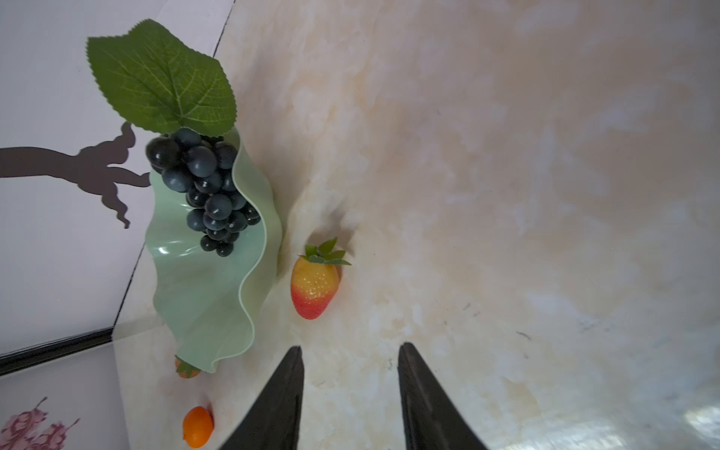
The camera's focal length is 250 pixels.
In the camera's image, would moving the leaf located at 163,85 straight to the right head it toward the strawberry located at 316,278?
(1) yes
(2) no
1
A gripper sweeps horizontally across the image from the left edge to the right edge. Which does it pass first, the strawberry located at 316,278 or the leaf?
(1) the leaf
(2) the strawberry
1
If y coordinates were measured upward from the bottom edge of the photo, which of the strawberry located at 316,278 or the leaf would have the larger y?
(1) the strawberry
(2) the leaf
2
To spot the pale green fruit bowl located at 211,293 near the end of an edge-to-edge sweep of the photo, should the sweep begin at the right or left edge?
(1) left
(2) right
2
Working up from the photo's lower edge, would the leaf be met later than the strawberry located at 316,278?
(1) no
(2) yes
2
